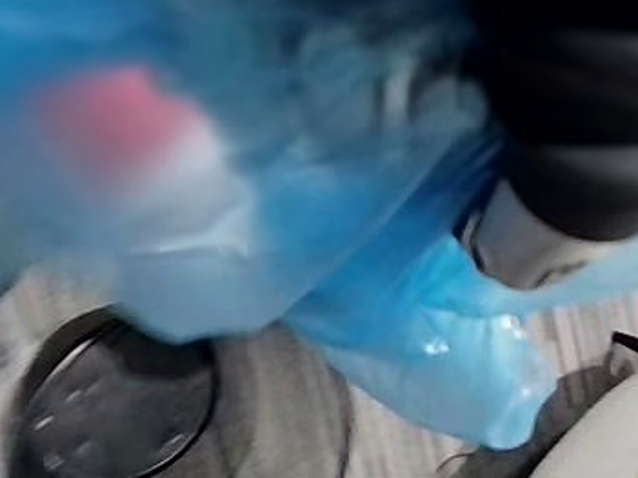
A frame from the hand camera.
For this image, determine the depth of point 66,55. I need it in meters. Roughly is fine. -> 0.08 m
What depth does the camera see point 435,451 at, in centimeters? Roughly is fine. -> 77 cm
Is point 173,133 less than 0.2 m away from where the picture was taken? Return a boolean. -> true
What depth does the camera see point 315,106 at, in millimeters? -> 80 mm
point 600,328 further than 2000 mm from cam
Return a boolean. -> false
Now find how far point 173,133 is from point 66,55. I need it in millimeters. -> 20 mm
